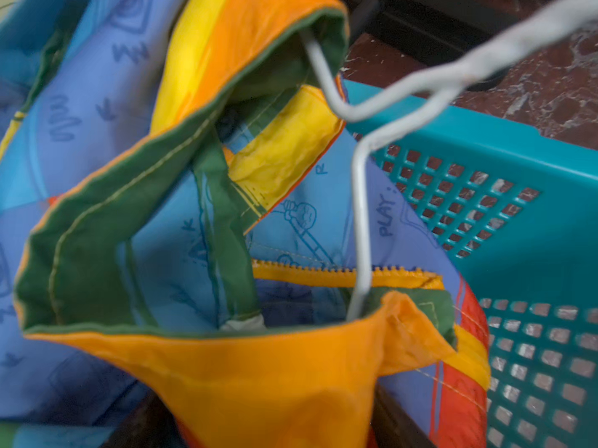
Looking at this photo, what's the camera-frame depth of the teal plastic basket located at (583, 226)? 142mm.
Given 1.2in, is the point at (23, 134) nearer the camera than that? No.
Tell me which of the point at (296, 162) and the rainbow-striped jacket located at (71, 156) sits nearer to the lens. The rainbow-striped jacket located at (71, 156).
